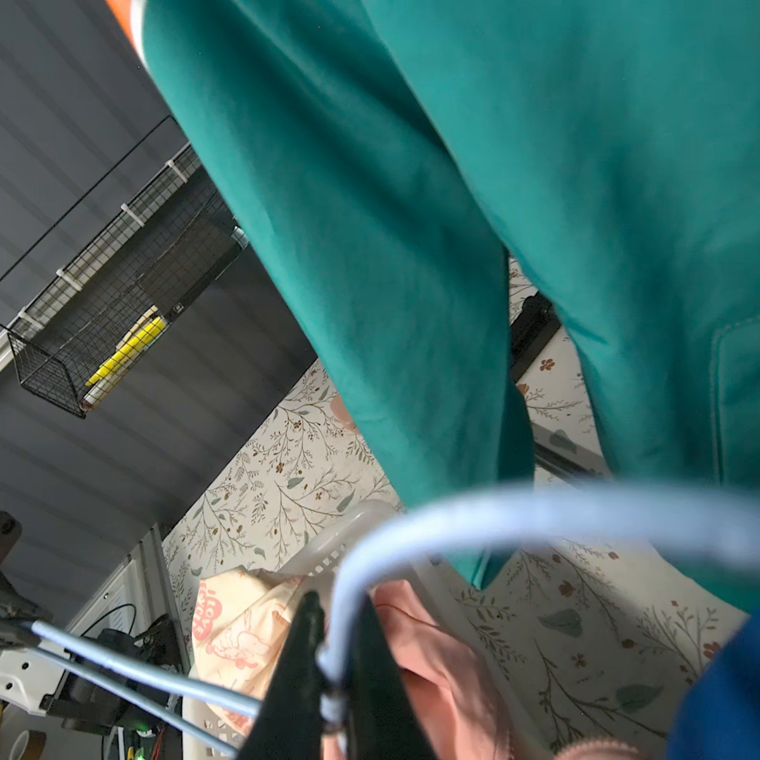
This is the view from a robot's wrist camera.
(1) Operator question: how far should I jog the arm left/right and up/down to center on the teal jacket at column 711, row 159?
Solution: 8.3 centimetres to the right and 8.5 centimetres up.
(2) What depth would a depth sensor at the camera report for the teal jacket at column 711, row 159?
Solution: About 9.6 centimetres from the camera.
